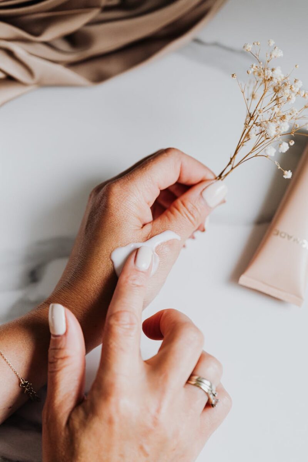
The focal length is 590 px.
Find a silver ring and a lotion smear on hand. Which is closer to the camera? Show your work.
Silver ring: pixel (205, 388), depth: about 31.0 cm
Lotion smear on hand: pixel (130, 247), depth: about 34.2 cm
Compare the depths: 31.0 < 34.2
Closer to the camera: silver ring
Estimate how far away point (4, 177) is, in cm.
41.4
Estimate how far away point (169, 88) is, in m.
0.430
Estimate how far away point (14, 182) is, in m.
0.414
